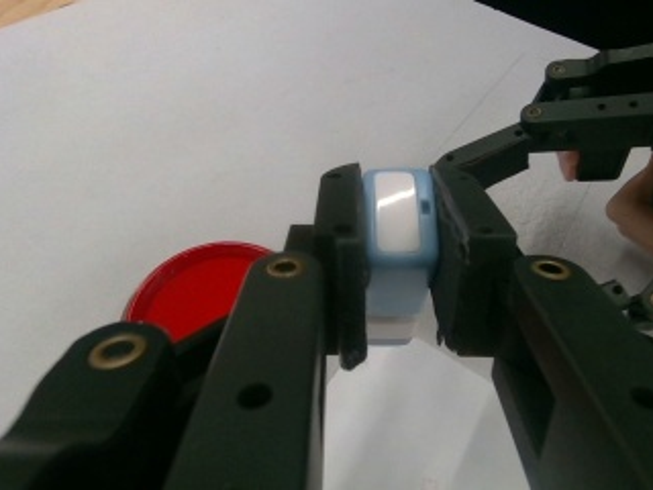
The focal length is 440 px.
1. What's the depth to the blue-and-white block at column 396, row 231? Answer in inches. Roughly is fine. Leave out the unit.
4
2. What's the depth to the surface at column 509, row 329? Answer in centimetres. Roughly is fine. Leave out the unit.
8
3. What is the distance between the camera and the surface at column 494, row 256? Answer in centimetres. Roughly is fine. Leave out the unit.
8
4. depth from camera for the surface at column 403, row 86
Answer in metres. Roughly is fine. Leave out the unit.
0.32
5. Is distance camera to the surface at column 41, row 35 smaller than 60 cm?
yep
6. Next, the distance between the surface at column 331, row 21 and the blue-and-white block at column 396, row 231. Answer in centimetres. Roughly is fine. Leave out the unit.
32
